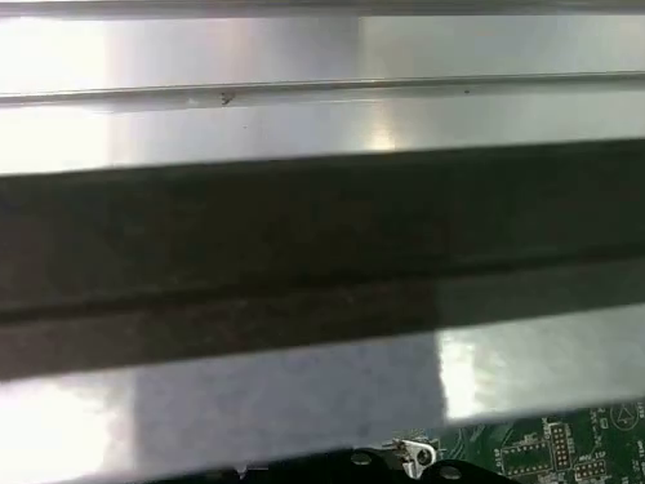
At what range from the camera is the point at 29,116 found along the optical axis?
0.636 ft

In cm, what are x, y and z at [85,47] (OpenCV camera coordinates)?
(-9.8, -8.1, 20.2)

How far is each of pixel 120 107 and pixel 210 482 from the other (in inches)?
6.15

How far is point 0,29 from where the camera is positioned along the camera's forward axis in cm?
19.5

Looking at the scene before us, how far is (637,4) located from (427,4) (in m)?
0.11

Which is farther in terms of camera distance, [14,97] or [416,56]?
[416,56]

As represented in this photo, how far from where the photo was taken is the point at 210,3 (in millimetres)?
215

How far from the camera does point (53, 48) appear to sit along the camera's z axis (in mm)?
199

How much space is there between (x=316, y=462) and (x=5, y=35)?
201 millimetres

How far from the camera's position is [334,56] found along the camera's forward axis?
22.5 centimetres

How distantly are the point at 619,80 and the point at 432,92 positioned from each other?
0.322 ft

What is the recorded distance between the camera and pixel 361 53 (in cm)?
22.8

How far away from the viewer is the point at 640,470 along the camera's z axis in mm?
210

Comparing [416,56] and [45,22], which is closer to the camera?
[45,22]

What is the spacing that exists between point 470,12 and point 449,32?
16 mm

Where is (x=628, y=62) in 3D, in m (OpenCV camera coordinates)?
(0.148, -0.087, 0.254)

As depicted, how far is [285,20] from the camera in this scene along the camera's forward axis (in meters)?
0.22

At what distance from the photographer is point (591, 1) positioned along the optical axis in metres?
0.26

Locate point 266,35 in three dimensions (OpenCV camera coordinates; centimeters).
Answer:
(-2.5, -9.0, 22.0)

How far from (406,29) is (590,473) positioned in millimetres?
200
